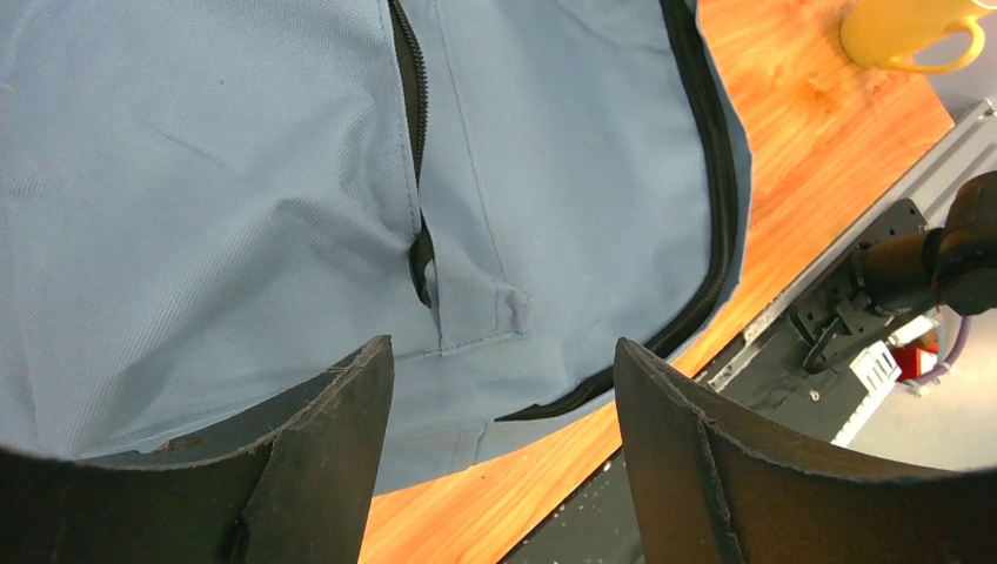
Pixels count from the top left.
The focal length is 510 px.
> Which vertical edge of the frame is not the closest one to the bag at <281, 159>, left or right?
right
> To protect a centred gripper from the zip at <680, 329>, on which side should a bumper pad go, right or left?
right
